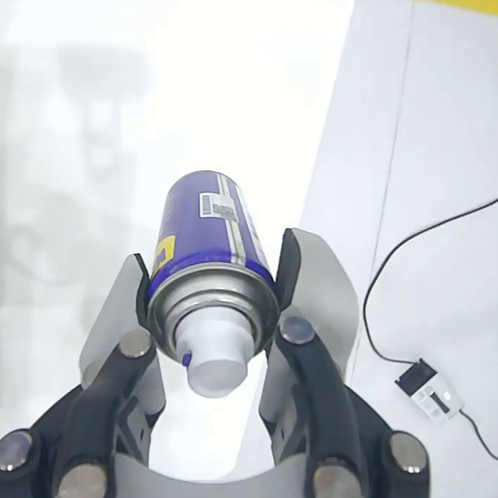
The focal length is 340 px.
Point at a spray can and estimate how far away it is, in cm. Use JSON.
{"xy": [212, 300], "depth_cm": 10.1}
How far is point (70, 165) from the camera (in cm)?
29.8
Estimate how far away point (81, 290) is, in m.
0.33
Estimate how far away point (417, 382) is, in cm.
107.4
